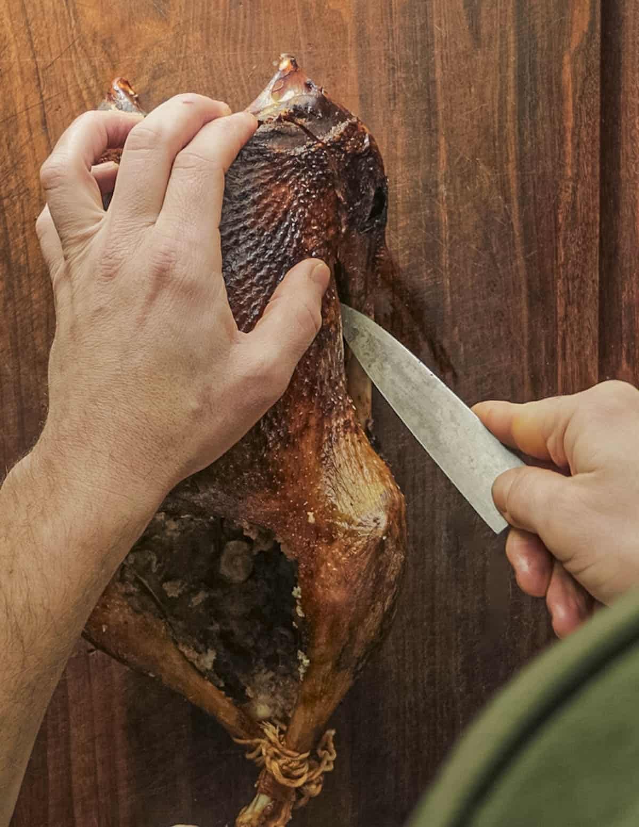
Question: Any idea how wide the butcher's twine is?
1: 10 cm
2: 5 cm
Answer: 2

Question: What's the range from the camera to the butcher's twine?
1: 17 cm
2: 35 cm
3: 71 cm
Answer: 3

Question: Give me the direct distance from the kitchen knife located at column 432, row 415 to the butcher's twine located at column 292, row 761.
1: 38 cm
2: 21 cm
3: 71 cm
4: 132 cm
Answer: 2

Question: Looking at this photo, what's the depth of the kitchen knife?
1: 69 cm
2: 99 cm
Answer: 1

